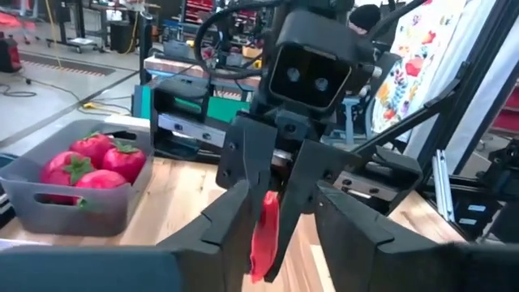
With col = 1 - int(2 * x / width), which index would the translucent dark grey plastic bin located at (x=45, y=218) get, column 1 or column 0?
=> column 1
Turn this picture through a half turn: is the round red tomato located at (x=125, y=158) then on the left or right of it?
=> right
